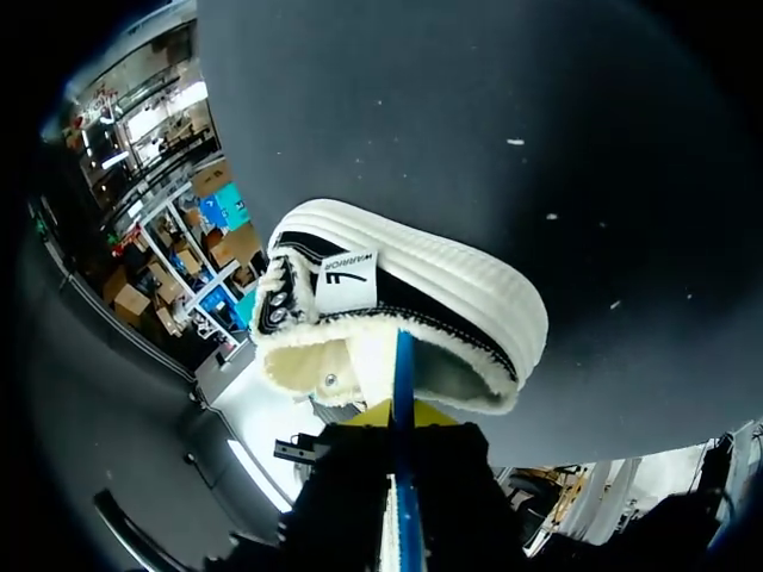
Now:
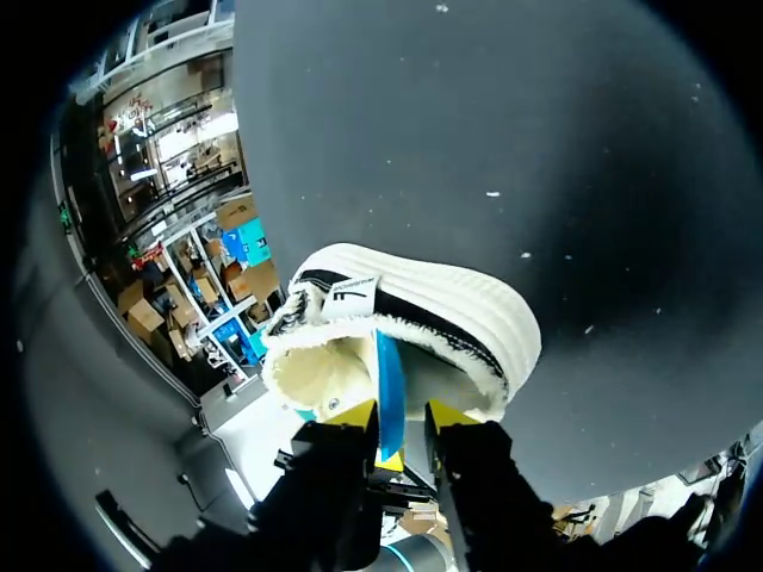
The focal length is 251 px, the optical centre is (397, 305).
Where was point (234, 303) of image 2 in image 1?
[218, 270]
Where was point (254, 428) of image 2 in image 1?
[251, 392]
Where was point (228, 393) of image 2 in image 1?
[221, 362]
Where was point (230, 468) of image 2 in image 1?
[232, 439]
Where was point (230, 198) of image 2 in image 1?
[205, 165]
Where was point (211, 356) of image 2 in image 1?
[201, 328]
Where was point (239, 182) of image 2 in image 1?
[212, 148]
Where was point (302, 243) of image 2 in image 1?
[283, 201]
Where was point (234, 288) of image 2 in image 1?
[216, 255]
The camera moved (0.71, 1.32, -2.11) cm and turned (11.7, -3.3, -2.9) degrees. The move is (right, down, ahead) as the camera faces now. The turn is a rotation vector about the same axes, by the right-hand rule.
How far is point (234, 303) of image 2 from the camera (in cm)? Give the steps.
Same point in image 1: (218, 270)
Lens distortion: too large to triangulate
Depth by eye ~ 258.0 cm
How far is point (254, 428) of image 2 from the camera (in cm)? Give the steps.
Same point in image 1: (251, 392)
Lens distortion: too large to triangulate
Depth by eye ~ 311.9 cm
